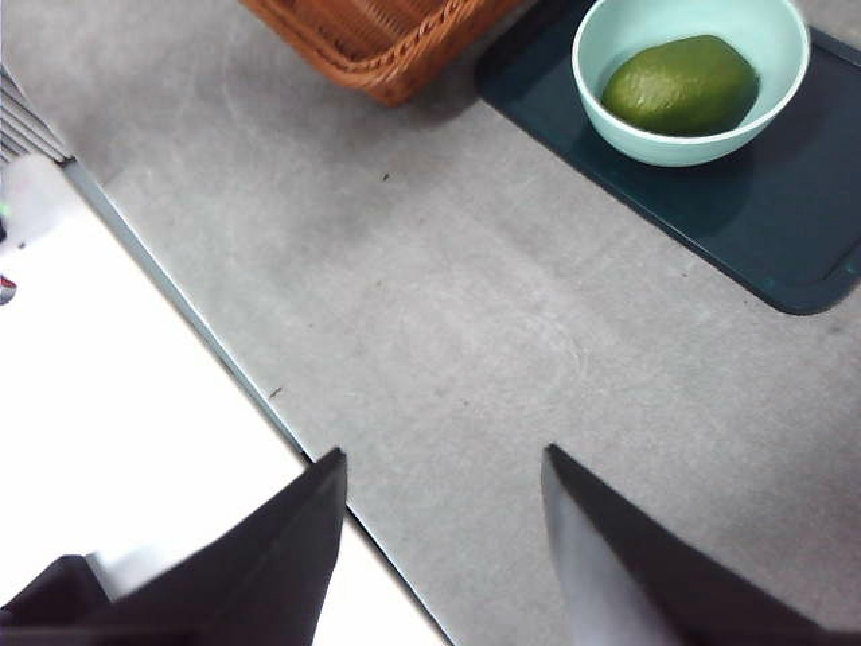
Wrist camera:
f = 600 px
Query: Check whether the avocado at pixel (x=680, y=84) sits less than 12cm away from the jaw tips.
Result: no
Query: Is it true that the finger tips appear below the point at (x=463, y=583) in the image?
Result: no
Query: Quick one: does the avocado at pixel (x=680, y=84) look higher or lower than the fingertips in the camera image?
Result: higher
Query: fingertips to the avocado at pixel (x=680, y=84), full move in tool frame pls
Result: right 12.6cm, then up 7.3cm, then forward 24.3cm
